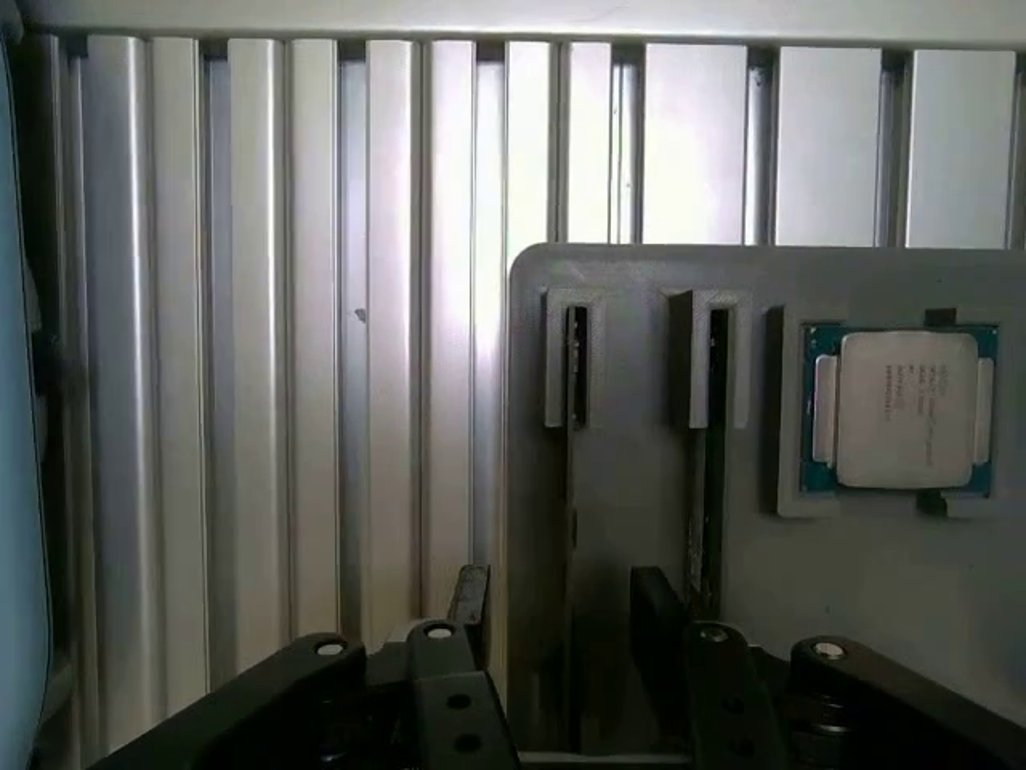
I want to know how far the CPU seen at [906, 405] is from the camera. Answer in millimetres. 166
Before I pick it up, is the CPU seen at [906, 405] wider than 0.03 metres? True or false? true
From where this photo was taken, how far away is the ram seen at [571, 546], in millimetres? 179
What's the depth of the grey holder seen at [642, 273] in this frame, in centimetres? 17.8
